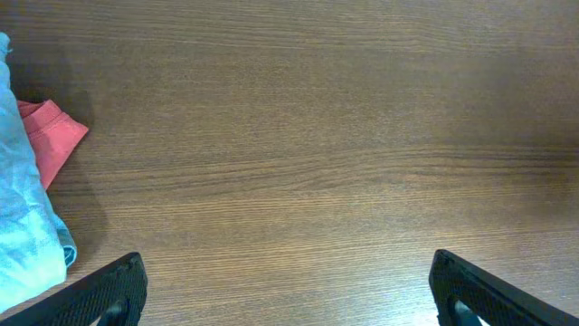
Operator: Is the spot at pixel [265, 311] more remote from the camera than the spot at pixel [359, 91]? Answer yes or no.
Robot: no
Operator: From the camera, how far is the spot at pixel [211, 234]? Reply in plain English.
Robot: The spot at pixel [211, 234] appears at a camera distance of 28.3 cm.
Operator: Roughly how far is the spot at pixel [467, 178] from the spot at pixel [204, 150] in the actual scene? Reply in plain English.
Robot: The real-world distance between the spot at pixel [467, 178] and the spot at pixel [204, 150] is approximately 30.0 cm.
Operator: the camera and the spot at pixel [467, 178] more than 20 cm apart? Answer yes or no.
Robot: yes
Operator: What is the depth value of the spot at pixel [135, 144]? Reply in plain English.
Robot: Measured from the camera, the spot at pixel [135, 144] is 29.3 cm away.
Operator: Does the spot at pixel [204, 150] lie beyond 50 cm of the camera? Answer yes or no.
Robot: no
